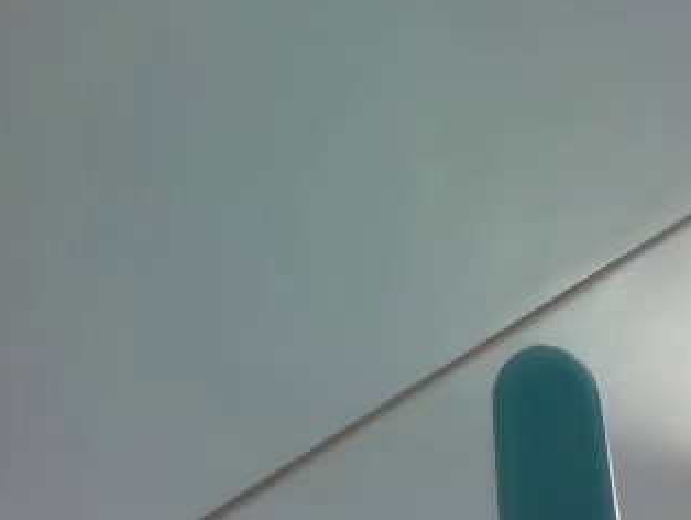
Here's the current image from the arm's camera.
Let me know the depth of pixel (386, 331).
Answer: Roughly 23.8 inches.
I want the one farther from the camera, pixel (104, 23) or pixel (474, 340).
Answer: Pixel (474, 340) is the farther one.
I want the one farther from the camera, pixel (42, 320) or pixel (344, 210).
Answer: Pixel (344, 210), I'd say.
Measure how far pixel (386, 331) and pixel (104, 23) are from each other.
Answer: They're about 9.0 inches apart.
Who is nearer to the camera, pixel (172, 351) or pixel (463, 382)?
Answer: Should be pixel (172, 351).
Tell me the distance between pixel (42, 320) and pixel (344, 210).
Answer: approx 5.5 inches
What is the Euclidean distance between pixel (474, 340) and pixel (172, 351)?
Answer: Roughly 7.6 inches.
